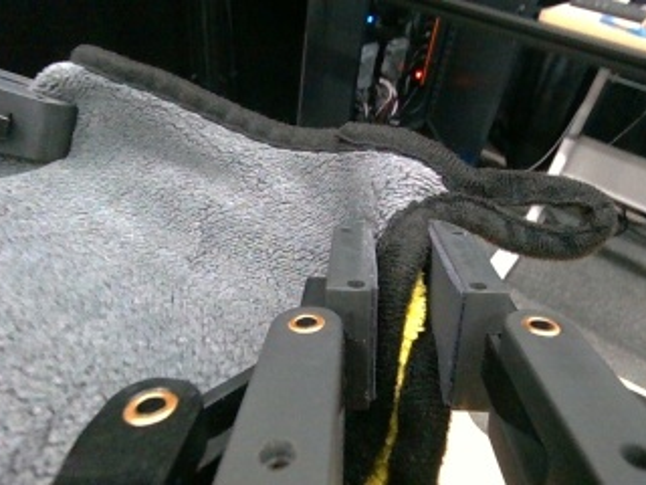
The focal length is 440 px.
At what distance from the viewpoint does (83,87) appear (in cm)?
16.6

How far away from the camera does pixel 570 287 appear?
131.5cm

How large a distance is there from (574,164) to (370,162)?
4.895ft

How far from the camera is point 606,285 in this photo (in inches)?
52.70

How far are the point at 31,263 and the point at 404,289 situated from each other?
0.088 meters

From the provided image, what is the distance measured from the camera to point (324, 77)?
1.421 metres

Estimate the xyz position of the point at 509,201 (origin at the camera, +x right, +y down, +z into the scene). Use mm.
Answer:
(42, -9, 96)

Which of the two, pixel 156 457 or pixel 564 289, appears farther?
pixel 564 289

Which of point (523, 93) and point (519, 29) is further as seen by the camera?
point (523, 93)

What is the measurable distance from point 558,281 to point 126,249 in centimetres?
145.6

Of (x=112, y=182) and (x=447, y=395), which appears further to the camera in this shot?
(x=112, y=182)

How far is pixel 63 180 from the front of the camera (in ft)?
0.500

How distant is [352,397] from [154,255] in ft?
0.235

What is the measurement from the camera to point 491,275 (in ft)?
0.241

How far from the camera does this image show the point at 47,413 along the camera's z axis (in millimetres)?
88

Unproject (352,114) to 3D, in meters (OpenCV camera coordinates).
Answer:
(0.106, -0.452, 1.544)

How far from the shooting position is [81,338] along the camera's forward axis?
0.320ft

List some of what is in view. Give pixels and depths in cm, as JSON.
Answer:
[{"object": "yellow strip", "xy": [406, 354], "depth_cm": 8.9}]
